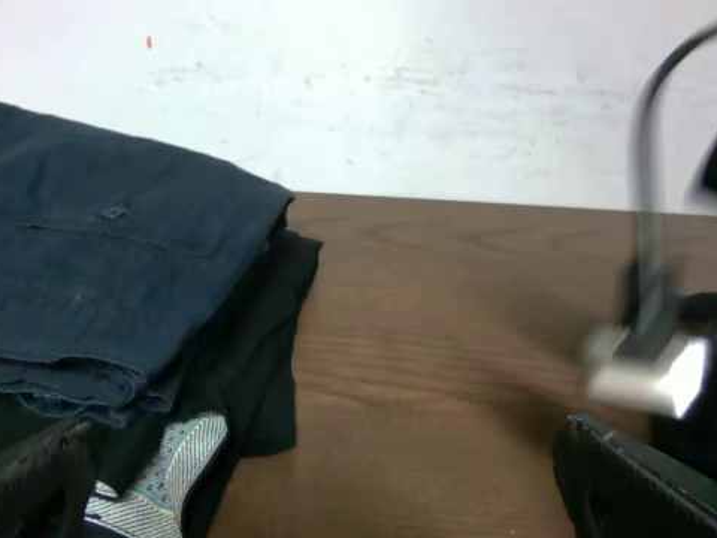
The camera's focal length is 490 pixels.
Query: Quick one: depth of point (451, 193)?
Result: 61 cm
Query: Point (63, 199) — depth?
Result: 29 cm
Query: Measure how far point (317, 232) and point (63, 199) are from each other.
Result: 27 cm
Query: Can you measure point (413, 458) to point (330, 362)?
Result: 9 cm
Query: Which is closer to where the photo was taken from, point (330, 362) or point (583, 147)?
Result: Point (330, 362)
